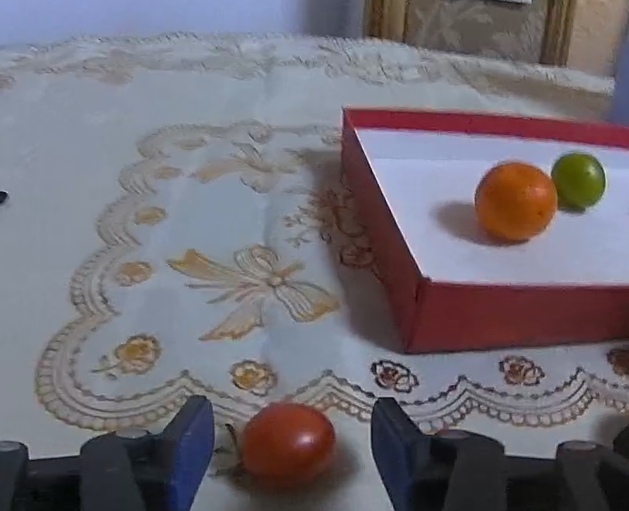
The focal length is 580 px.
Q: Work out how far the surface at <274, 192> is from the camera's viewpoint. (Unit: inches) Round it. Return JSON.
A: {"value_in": 13}
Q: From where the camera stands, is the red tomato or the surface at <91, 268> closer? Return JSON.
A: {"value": "red tomato"}
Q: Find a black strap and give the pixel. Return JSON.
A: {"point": null}
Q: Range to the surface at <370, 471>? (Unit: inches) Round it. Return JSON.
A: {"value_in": 7}
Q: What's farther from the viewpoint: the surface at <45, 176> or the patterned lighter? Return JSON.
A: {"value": null}
